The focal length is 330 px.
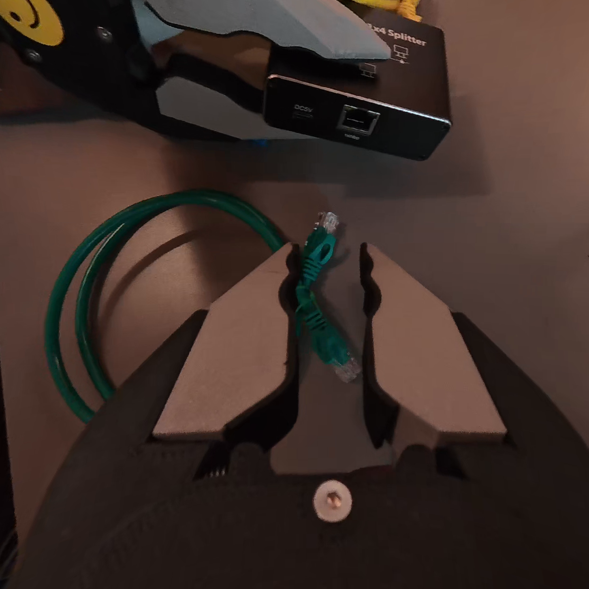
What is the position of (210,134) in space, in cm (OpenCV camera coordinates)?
(-4.3, -8.7, 17.7)

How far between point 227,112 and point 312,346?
125 mm

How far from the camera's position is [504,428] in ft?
0.201

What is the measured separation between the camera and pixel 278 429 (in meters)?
0.075

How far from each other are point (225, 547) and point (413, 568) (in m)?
0.026

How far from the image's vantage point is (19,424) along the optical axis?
221mm

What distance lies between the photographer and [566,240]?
0.520 ft

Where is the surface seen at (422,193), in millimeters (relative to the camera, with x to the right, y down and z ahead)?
(77, -61, 181)

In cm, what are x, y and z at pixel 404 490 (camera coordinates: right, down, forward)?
(1.8, 3.0, 5.1)

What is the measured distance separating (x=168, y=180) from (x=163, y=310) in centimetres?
8.6

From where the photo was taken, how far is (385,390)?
71 millimetres

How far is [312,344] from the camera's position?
0.172 metres

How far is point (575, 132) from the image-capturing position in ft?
0.537

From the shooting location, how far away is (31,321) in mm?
230

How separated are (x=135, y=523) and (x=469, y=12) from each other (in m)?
0.289

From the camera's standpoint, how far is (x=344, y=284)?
18.5cm

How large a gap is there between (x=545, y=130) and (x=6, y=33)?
0.880 ft
